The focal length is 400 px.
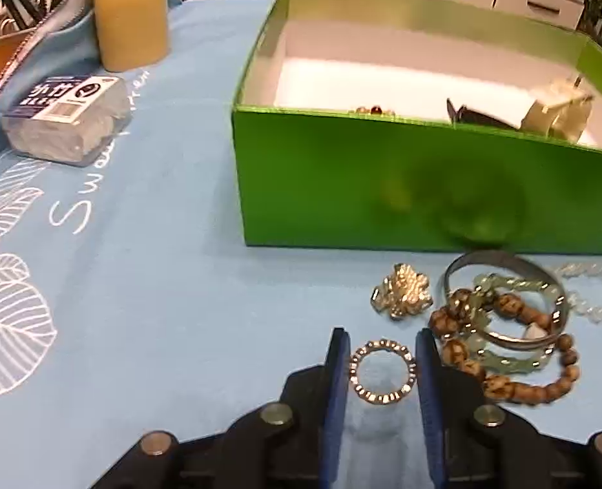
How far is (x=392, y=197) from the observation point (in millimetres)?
158

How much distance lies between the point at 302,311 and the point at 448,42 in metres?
0.26

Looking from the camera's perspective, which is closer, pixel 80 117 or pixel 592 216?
pixel 592 216

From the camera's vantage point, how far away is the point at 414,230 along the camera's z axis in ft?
0.57

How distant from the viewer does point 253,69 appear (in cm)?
16.2

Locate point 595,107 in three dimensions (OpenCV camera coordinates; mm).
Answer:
(250, -122, 260)

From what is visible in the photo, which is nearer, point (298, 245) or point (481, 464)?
point (481, 464)

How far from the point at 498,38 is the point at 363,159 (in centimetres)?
24.1

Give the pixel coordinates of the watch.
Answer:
(486, 117)

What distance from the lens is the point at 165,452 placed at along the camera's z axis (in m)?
0.07

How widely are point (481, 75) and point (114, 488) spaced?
371mm

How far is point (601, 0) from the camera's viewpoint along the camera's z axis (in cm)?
164.9

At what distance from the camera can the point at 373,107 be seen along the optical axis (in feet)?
0.83

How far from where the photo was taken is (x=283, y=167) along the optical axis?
0.15m

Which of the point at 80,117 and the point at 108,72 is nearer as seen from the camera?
the point at 80,117

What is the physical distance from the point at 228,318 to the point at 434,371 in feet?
0.31

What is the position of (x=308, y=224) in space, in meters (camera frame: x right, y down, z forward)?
(0.003, -0.009, 0.173)

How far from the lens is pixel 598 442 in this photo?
0.179ft
